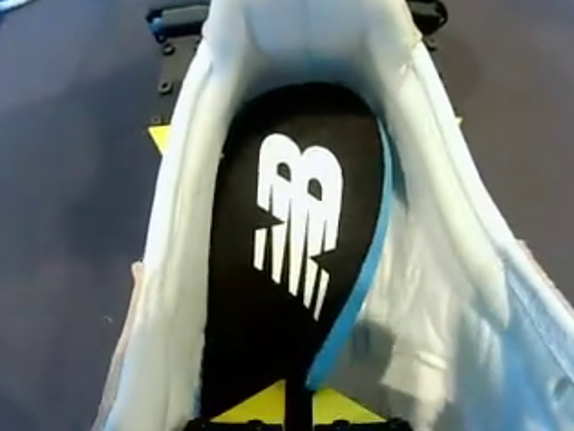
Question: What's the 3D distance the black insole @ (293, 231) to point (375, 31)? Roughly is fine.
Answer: About 6 centimetres.

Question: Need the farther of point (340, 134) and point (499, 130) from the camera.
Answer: The farther one is point (499, 130).

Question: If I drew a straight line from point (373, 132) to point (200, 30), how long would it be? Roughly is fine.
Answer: Roughly 9 centimetres.

